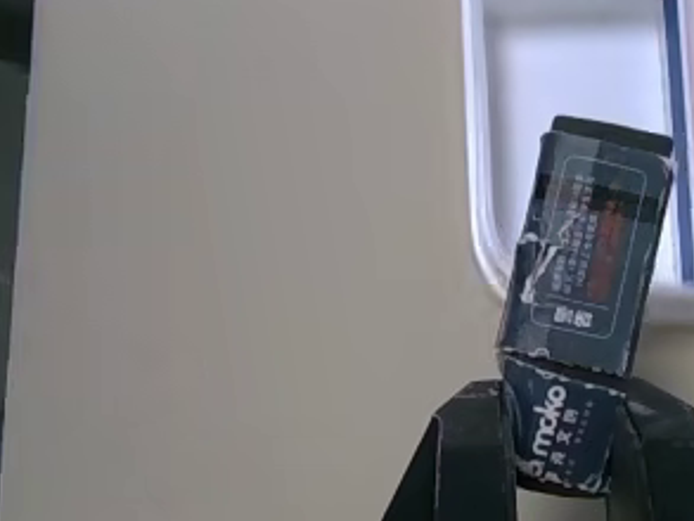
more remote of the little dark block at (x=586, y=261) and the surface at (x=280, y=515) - The surface at (x=280, y=515)
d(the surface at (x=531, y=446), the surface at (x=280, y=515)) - 2.8 inches
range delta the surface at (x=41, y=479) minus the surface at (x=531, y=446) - 2.6 inches
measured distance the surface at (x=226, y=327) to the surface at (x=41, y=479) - 1.6 inches
